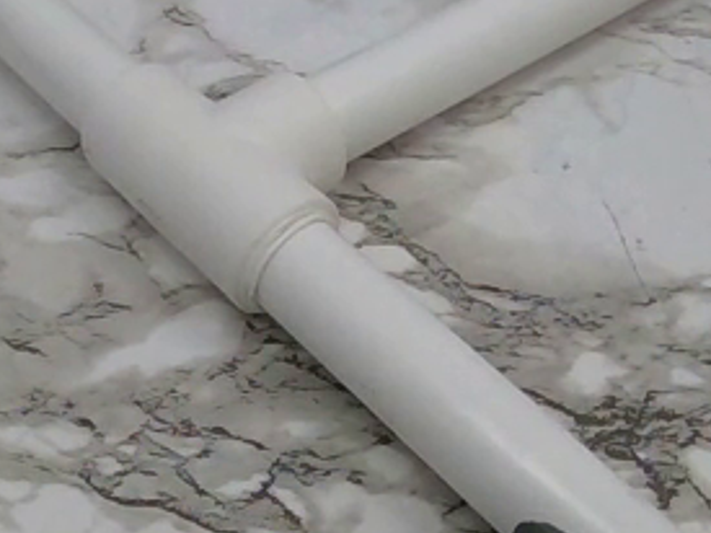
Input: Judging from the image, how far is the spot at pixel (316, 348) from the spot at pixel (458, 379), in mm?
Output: 34
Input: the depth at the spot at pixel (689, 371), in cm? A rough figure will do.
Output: 26
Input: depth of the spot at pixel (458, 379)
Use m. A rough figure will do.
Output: 0.22
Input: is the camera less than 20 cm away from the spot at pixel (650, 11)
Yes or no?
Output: no
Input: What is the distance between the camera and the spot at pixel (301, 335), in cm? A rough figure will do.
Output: 23
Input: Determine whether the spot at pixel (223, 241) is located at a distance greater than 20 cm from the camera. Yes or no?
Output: yes
